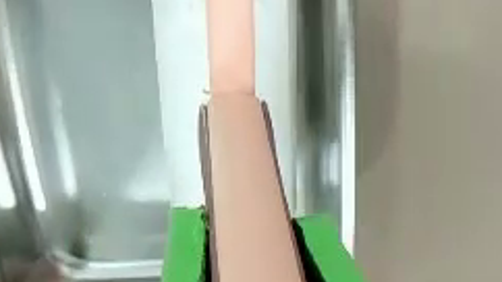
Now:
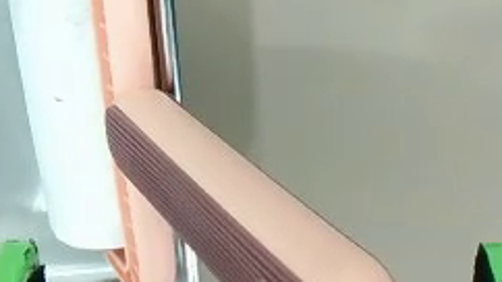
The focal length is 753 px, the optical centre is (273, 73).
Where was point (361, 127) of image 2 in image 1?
[496, 120]
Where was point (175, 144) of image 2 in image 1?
moved
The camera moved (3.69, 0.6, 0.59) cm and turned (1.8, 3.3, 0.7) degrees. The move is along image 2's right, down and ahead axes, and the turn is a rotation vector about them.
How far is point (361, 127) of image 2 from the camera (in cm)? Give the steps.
In image 1: (496, 120)
Lens distortion: too large to triangulate
Depth ≈ 28.2 cm
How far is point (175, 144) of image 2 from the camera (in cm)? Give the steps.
In image 1: it moved, so can't triangulate
Depth ≈ 17.4 cm
